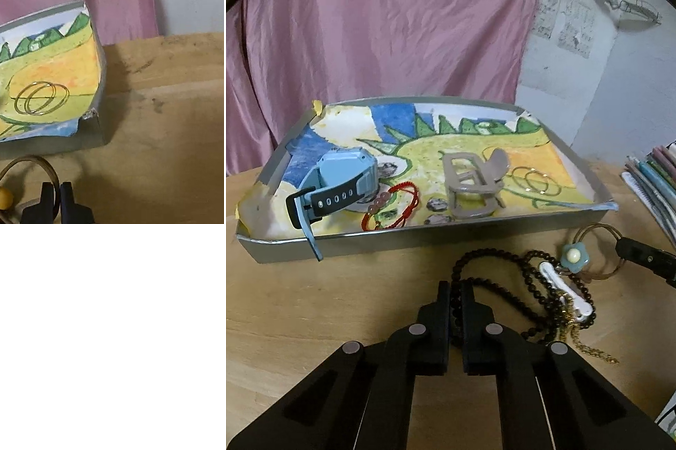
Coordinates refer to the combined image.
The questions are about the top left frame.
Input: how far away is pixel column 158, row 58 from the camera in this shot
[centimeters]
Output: 22.4
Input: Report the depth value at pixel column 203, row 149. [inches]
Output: 5.8
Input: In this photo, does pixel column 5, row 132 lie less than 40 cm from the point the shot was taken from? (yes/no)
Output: Yes.
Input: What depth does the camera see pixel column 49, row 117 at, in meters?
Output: 0.181
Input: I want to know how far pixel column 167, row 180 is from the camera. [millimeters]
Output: 137
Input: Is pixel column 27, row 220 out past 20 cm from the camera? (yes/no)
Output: No.
